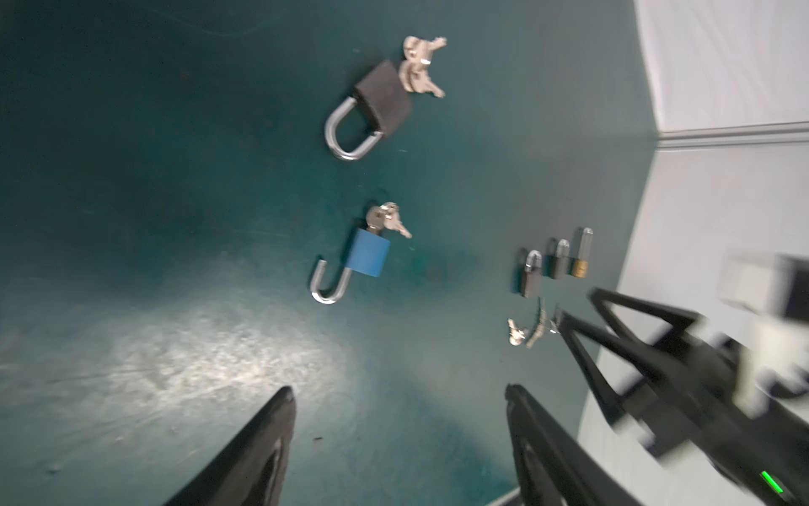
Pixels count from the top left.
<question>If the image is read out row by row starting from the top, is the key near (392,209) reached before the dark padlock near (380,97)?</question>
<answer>no</answer>
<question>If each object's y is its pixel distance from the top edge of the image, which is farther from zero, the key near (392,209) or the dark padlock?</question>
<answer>the key</answer>
